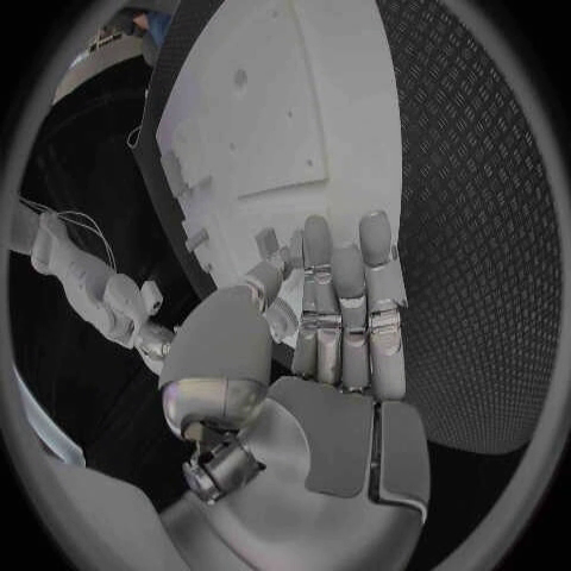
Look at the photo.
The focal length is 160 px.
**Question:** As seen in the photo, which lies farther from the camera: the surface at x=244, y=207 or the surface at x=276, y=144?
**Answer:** surface at x=244, y=207

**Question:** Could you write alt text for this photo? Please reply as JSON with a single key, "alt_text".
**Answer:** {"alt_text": "Fisheye view from a robot's wrist showing a grey mechanical hand reaching over a pale panel, with a dark textured surface beside it."}

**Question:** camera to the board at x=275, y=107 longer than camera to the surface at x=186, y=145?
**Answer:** no

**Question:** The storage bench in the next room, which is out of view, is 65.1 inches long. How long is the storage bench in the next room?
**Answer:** 65.1 inches

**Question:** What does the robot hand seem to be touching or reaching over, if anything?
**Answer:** A pale, flat panel

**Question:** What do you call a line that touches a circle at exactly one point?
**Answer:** A line that touches a circle at exactly one point is called a tangent.

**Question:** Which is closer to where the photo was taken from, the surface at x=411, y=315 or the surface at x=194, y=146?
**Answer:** surface at x=411, y=315

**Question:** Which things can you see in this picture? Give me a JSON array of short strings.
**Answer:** ["grey robotic hand with jointed fingers", "pale panel with small holes", "dark textured surface", "another grey robotic part on the left", "thin pale wires"]

